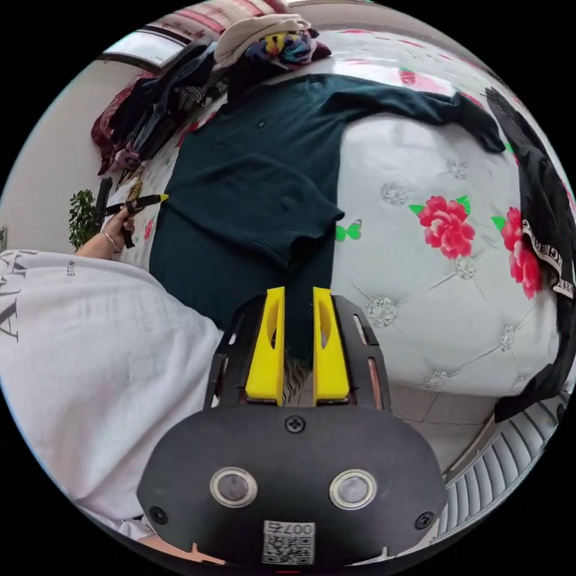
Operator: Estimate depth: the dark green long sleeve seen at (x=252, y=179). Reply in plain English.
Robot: Depth: 9.2 in.
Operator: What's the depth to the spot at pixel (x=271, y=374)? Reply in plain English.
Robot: 2.6 in from the camera.
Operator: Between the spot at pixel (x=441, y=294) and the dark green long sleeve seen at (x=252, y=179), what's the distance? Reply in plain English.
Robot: Straight line: 12.2 in.
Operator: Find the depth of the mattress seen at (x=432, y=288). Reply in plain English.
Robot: The mattress seen at (x=432, y=288) sits about 5.7 in away.
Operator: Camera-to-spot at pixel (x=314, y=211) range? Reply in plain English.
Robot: Estimated at 7.6 in.
